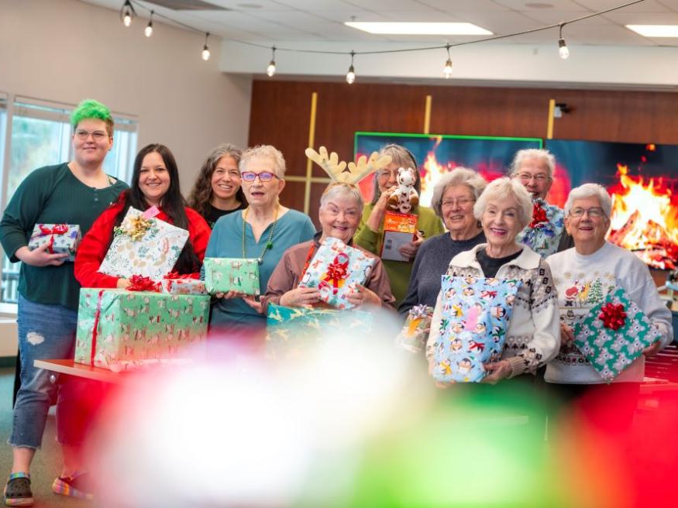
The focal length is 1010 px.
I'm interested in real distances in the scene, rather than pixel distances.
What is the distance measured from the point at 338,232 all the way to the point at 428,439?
2.77ft

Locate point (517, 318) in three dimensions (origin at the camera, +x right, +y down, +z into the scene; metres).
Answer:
(0.60, 0.22, 3.42)

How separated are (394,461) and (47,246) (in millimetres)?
1697

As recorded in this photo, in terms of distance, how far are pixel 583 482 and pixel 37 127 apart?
639 centimetres

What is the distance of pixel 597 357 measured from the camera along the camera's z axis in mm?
3816

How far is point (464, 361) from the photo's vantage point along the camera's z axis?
331 cm

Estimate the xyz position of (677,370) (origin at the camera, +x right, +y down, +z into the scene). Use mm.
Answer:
(2115, 729, 6317)

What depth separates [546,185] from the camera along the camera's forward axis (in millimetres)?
4361

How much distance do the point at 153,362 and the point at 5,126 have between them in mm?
5421

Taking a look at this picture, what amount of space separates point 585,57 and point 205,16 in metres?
3.58

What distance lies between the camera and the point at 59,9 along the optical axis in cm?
888

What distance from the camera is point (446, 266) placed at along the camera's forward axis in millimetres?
3832

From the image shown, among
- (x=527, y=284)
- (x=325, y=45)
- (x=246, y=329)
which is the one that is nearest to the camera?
(x=527, y=284)

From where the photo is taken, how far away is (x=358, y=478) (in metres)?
3.75

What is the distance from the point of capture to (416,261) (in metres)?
3.97

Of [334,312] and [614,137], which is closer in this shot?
[334,312]

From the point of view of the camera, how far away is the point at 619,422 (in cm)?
390

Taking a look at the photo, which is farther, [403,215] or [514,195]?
[403,215]

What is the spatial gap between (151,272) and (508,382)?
1457 millimetres

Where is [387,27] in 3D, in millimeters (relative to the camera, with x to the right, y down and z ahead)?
(451, -2096, 9378)

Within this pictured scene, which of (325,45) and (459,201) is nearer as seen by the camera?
(459,201)

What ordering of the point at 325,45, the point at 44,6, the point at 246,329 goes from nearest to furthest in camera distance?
the point at 246,329 < the point at 44,6 < the point at 325,45

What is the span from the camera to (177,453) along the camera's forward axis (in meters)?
4.26
